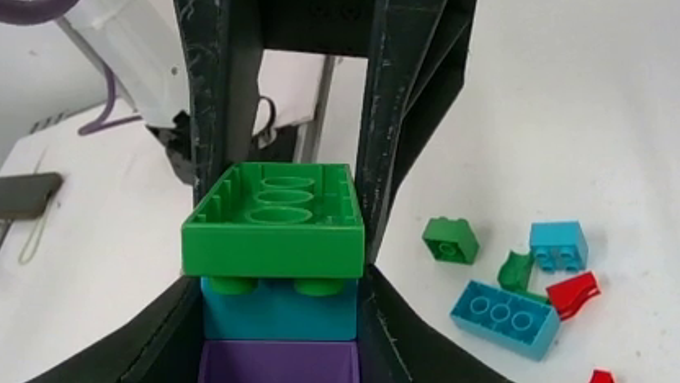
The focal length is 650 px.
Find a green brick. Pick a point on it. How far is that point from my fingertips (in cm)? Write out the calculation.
Where the fingertips would meet: pixel (284, 278), depth: about 14.9 cm
Green brick: pixel (306, 202), depth: about 13.7 cm
Forward = object depth - fingertip depth = 13.7 - 14.9 = -1.2 cm
Right of the fingertips: about 0.5 cm
Down from the fingertips: about -1.8 cm
Distance = sqrt(forward^2 + right^2 + down^2) = sqrt((-1.2)^2 + 0.5^2 + (-1.8)^2) = 2.2 cm
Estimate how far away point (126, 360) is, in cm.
9.0
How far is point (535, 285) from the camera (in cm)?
45.1
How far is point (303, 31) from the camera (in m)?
0.206
